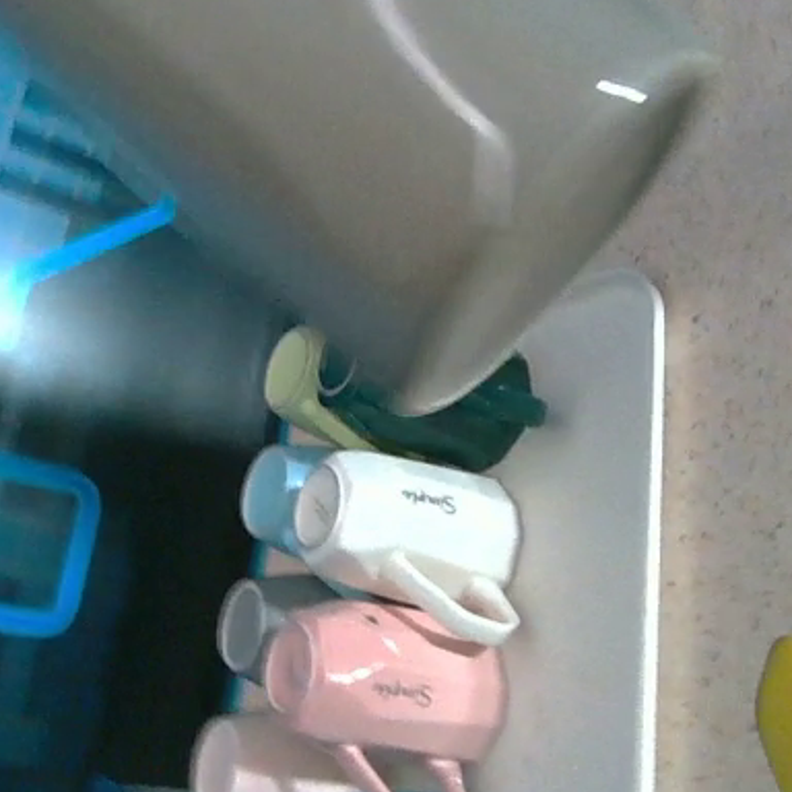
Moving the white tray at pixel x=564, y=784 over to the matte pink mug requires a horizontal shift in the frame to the left.
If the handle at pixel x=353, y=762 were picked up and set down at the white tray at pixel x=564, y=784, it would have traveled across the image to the right.
